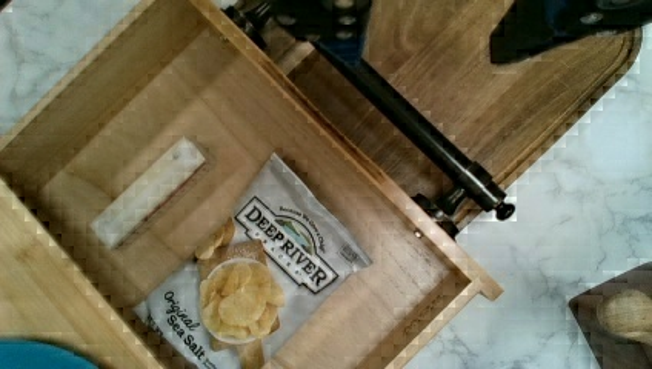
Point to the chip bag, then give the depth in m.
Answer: (257,280), 0.393 meters
